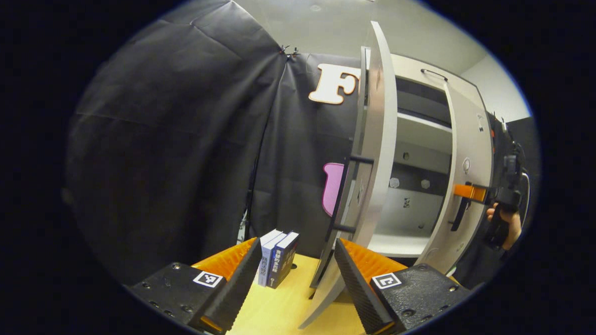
Prompt: Roughly how much farther back than pixel column 405, row 124 is the pale sticker-dotted cabinet at column 421, row 153 in m? Leave out the unit.
Response: 0.135

Prompt: how far away is pixel column 431, row 171 from the camera in this shot
[m] Leave out the unit.
Response: 0.519

Prompt: What's the camera's distance to pixel column 389, row 269 in m? Leave out the unit.
Response: 0.073

Prompt: Give me the depth of pixel column 234, row 89. [m] Leave out the unit.
Response: 0.484

